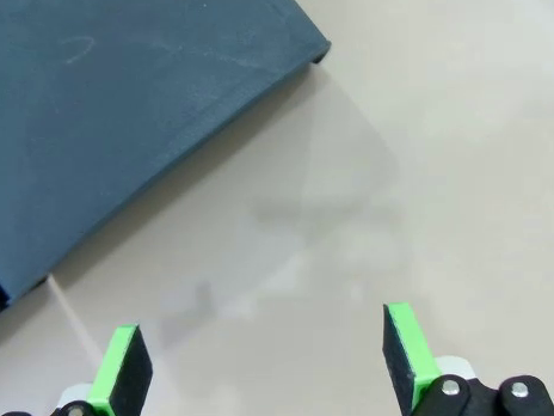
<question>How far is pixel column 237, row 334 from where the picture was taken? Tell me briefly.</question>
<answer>Close to 24.8 cm.</answer>
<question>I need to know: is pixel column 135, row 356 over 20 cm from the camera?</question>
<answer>no</answer>
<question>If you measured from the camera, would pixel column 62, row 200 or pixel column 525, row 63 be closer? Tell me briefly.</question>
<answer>The closer one is pixel column 62, row 200.</answer>
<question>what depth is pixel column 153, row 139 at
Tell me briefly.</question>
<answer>Maybe 19.4 cm.</answer>
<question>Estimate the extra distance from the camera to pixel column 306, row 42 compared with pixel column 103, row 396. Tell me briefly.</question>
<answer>It's 9.1 cm deeper.</answer>
